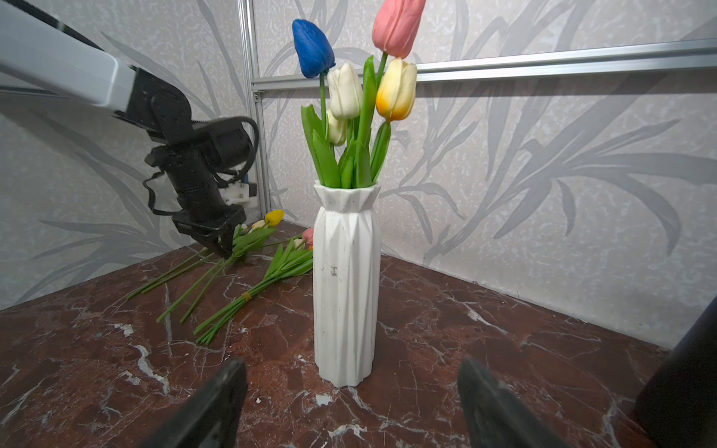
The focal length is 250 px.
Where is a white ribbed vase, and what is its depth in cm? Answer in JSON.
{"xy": [347, 230], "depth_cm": 26.6}
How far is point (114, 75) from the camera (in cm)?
27.5
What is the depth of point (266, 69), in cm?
76.2
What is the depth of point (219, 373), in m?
0.083
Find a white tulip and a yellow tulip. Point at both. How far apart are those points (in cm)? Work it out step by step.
White tulip: pixel (344, 84), depth ~ 23.3 cm
Yellow tulip: pixel (397, 89), depth ~ 21.5 cm
Difference across the image ~ 4.7 cm
Depth difference = 23.3 - 21.5 = 1.8 cm
Straight-line distance = sqrt(difference across the image**2 + depth difference**2) = sqrt(4.7**2 + 1.8**2) = 5.0 cm
